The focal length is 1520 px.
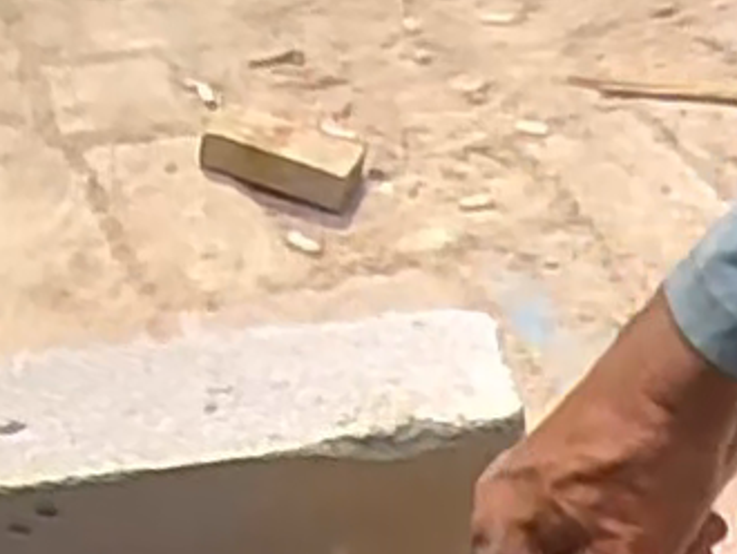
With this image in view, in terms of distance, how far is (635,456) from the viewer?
47.9 centimetres

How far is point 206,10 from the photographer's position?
1.45m

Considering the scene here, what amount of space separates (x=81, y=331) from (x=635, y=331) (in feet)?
2.04

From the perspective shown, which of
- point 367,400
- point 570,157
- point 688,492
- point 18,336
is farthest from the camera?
point 570,157

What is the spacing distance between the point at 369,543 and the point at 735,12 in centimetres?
81.3

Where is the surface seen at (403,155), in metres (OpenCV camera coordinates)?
(0.028, -0.099, 1.232)

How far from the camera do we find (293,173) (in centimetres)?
117.3

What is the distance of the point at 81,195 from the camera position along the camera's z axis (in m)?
1.16

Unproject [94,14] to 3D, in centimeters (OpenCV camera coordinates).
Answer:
(-24.8, -23.8, 139.9)

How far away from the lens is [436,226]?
114.9 cm

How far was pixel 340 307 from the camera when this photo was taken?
105.4 centimetres

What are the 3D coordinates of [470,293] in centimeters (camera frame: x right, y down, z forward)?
(7.2, 1.2, 108.1)

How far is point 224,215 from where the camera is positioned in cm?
114.5

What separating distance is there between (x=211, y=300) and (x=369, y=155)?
0.749 ft

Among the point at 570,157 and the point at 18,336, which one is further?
the point at 570,157

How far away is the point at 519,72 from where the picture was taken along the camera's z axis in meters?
1.33

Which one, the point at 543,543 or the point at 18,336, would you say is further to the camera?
the point at 18,336

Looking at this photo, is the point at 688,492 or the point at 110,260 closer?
the point at 688,492

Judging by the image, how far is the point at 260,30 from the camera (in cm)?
140.1

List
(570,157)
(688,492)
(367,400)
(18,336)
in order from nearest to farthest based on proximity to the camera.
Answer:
(688,492) < (367,400) < (18,336) < (570,157)

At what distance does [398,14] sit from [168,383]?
2.638 feet

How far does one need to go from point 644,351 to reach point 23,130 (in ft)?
2.80
